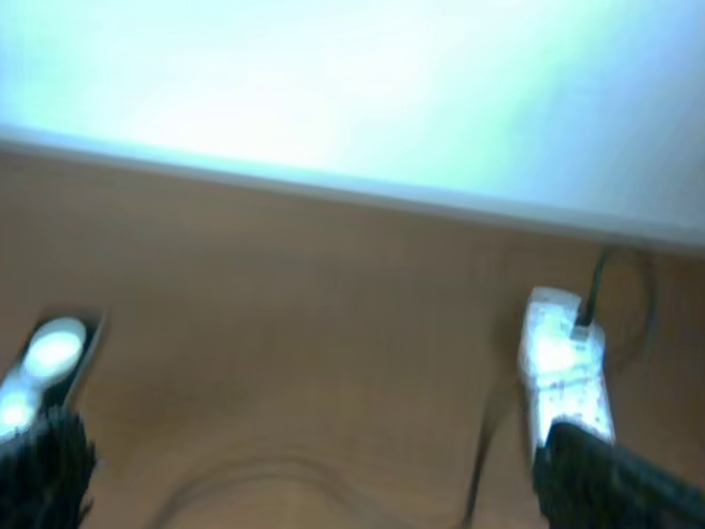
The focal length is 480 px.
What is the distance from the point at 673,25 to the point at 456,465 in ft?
1.627

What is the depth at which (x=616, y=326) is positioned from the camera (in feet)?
1.829

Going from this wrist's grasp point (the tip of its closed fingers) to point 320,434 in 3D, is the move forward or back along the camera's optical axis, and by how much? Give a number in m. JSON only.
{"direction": "forward", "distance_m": 0.338}

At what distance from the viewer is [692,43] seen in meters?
0.522

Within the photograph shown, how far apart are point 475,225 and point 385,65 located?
0.807 feet

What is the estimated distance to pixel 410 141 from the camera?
25.63 inches

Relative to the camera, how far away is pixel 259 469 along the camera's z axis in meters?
0.405

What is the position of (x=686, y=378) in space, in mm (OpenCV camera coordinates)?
(342, 117, 512)

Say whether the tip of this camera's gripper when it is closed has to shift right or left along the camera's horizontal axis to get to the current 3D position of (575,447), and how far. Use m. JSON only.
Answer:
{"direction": "right", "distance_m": 0.046}

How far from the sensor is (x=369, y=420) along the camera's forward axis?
447mm

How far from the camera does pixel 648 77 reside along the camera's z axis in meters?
0.551

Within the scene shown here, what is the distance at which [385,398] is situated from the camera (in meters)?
0.465

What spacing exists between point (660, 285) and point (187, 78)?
26.34 inches

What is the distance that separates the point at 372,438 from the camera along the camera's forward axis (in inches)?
17.14

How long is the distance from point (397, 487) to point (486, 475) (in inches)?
3.15

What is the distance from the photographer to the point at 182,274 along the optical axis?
0.564 metres

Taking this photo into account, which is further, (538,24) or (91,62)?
(91,62)

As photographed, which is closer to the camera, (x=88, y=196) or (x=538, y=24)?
(x=538, y=24)

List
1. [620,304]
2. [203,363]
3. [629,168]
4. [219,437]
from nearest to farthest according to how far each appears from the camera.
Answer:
[219,437], [203,363], [620,304], [629,168]

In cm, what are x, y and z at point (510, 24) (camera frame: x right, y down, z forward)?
(17.3, -26.5, 53.6)

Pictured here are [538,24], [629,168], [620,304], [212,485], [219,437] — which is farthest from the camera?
[629,168]

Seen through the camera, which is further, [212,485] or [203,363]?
[203,363]

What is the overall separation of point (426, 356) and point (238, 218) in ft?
1.042

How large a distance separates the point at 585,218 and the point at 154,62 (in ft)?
2.076

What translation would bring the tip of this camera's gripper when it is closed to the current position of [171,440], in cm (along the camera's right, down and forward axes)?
(-15.6, 12.3, 32.2)

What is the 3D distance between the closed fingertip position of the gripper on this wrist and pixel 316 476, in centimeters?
34.4

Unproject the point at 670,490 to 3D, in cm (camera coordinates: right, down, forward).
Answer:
(4.3, 3.1, 6.7)
